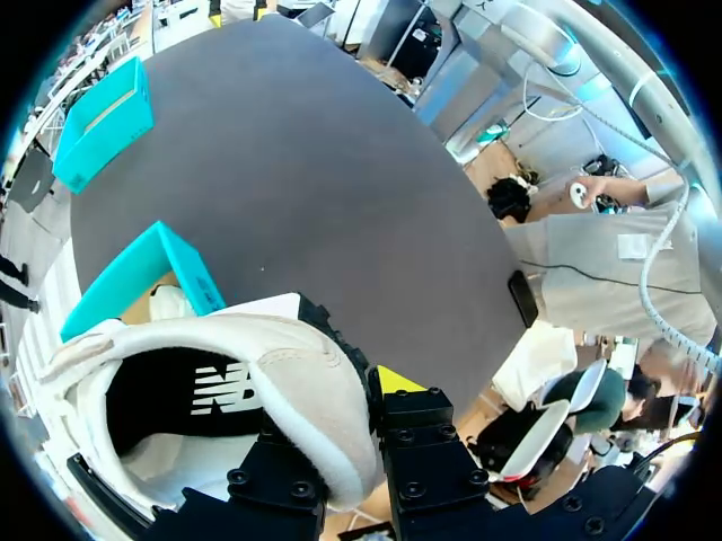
For this image, determine the depth of point <255, 223>.
A. 13.6 centimeters
B. 66.7 centimeters
C. 39.2 centimeters
D. 23.1 centimeters
Answer:
C
Estimate how far from the lens point <472, 125> is.
A. 121.9 centimeters
B. 74.6 centimeters
Answer:
B
Which is nearest the camera out of point <326, 225> and point <478, 418>?
A. point <326, 225>
B. point <478, 418>
Answer:
A
For my depth test, please say which of point <396, 276> and point <269, 267> is the farther object.
A. point <269, 267>
B. point <396, 276>
Answer:
B
Range to point <301, 209>?
A. 16.4 centimeters
B. 26.3 centimeters
C. 42.1 centimeters
Answer:
C
